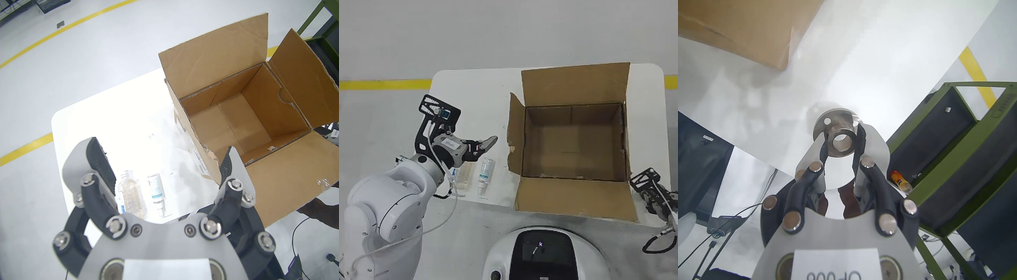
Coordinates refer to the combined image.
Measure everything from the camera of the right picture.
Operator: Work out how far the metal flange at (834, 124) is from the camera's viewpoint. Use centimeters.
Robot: ~12.4 centimeters
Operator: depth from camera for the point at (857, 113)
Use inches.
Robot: ~6.7 inches
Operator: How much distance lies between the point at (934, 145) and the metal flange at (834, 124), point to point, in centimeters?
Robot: ~94.1 centimeters
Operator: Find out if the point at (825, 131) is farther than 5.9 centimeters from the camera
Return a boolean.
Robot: true
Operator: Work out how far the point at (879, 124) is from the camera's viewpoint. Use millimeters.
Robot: ~179 millimeters
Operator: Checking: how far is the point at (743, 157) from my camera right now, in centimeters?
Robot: ~46.0 centimeters
